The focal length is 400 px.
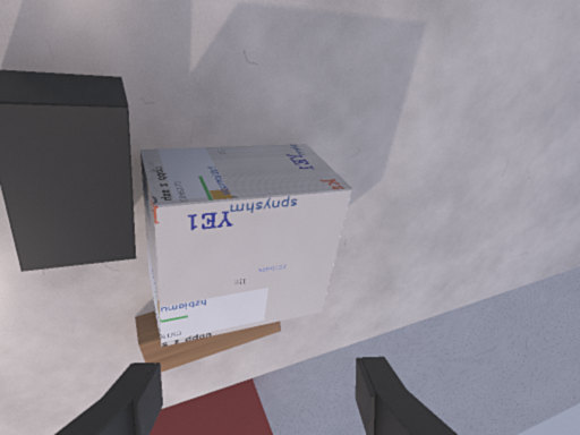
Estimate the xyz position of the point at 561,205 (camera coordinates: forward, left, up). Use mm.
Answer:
(441, -297, 13)

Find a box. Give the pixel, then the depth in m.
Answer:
(239,236), 0.210 m

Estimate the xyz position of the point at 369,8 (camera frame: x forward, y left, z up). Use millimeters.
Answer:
(237, -47, 123)

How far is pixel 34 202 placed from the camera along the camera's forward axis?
0.177 meters

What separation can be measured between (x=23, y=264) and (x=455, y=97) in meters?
0.295

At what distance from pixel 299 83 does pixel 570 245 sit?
0.442m

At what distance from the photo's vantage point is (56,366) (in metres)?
0.291

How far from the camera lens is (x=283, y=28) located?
22.4cm

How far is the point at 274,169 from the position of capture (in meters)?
0.230

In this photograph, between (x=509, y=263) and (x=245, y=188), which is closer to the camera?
(x=245, y=188)

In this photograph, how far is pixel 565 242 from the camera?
1.614 feet

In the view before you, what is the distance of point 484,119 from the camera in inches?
12.73

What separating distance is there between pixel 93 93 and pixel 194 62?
60 millimetres

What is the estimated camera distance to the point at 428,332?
2479mm

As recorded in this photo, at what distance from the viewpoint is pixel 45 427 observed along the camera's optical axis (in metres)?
0.321

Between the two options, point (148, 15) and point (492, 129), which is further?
point (492, 129)

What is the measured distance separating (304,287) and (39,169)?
15.4cm

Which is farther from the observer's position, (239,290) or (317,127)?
(317,127)
